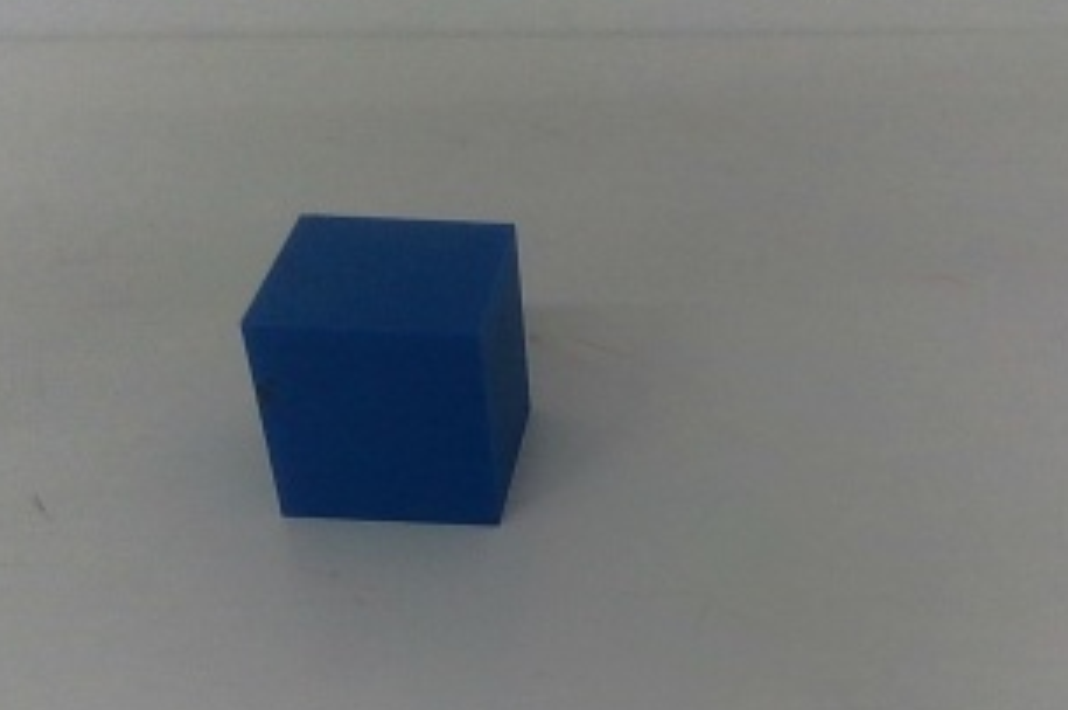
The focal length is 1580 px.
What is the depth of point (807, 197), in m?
0.501
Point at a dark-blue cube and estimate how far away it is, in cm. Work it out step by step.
Position in the image: (386, 365)
Edges: (385, 218), (385, 519)
Apparent span = 519 - 218 = 301 px
Actual span ~ 7.0 cm
Distance = focal length * actual span / apparent span = 1580 * 7.0 / 301 = 36.7 cm
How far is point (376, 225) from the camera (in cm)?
37.2
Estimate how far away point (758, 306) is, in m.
0.448
